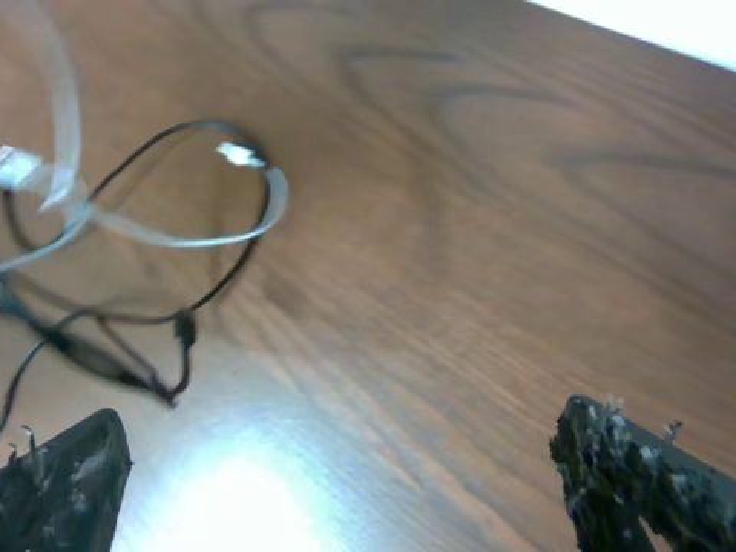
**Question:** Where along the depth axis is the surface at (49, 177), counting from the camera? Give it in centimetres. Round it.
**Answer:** 46 centimetres, roughly.

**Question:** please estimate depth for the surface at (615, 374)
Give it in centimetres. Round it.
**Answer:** Depth: 33 centimetres.

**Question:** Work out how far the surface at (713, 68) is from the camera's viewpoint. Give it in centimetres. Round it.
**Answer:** Looks like 36 centimetres.

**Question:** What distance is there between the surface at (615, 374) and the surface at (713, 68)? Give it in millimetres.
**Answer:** Looks like 220 millimetres.

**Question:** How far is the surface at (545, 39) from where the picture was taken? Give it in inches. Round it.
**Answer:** I'd estimate 15 inches.

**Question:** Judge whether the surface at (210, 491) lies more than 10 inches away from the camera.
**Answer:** yep

